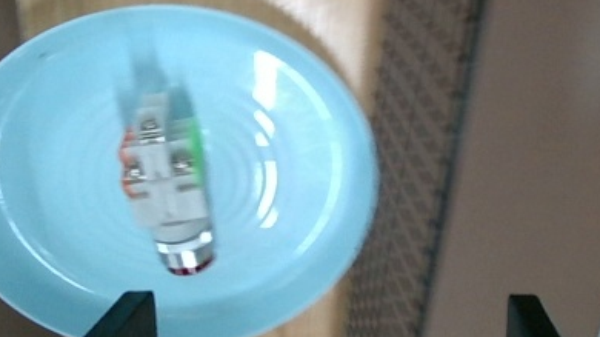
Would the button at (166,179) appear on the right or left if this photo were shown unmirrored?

Left.

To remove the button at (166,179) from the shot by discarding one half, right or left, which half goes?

Left.

